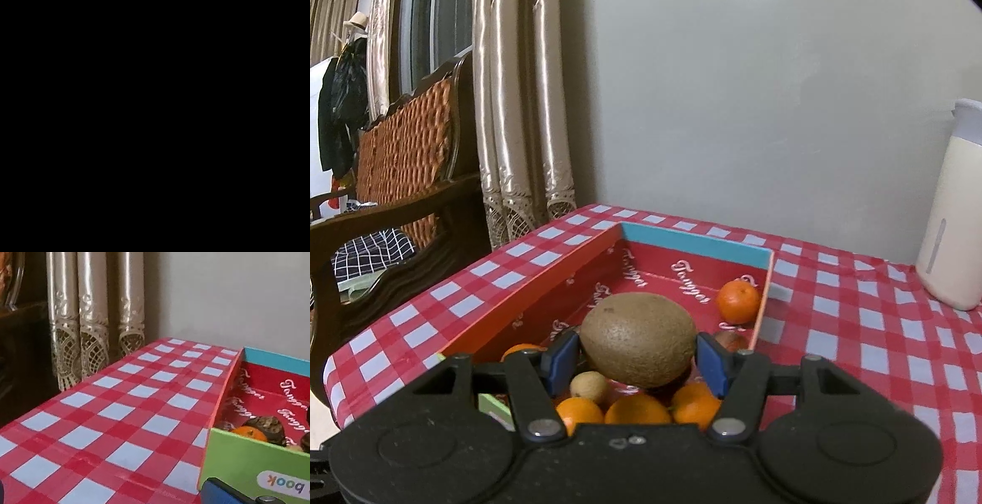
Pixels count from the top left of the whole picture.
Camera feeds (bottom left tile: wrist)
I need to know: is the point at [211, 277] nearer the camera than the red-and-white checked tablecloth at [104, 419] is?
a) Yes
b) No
b)

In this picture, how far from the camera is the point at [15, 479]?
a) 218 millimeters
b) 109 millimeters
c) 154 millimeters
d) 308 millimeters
a)

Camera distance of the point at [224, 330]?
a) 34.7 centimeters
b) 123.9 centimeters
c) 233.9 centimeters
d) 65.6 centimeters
d)

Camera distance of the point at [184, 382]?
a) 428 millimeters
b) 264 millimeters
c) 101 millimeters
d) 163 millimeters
a)

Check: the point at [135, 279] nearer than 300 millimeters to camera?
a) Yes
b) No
b)

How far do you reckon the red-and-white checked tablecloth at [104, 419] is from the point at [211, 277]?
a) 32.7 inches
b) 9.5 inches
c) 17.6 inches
c)

